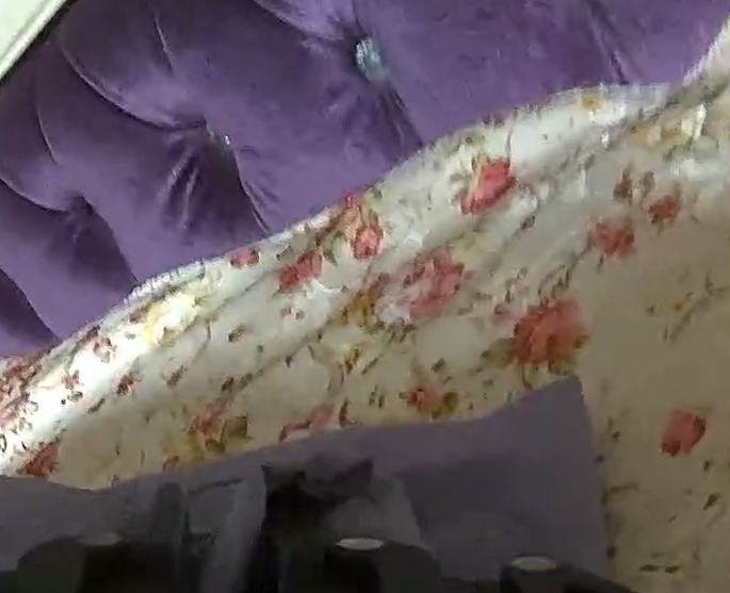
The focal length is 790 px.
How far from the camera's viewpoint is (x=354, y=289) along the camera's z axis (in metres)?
0.30

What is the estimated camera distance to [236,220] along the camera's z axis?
1.272 ft

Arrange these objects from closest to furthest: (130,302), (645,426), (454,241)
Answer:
1. (645,426)
2. (454,241)
3. (130,302)

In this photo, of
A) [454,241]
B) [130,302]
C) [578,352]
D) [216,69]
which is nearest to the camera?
[578,352]

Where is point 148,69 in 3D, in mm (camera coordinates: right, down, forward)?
(-98, -106, 347)

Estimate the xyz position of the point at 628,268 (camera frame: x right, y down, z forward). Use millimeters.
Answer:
(77, -8, 221)

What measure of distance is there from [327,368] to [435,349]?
0.04 metres

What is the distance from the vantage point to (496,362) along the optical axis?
0.742 ft

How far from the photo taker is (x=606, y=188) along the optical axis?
0.813 feet

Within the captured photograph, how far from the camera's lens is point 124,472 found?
303 millimetres

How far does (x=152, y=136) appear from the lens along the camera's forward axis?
0.37m

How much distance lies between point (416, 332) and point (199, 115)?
165mm

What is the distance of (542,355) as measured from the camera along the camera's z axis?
0.714ft

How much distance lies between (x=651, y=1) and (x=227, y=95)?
0.19 metres

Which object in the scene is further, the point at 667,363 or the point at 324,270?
the point at 324,270

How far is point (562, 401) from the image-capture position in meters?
0.17

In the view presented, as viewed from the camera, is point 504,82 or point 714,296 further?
point 504,82

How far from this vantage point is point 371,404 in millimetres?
246

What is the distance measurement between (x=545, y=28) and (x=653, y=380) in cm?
16.8

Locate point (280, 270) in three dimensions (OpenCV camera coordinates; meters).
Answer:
(-0.036, -0.011, 0.341)

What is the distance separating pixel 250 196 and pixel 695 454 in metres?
0.26

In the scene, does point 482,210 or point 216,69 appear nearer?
point 482,210

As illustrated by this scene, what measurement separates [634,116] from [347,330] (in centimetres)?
13.4
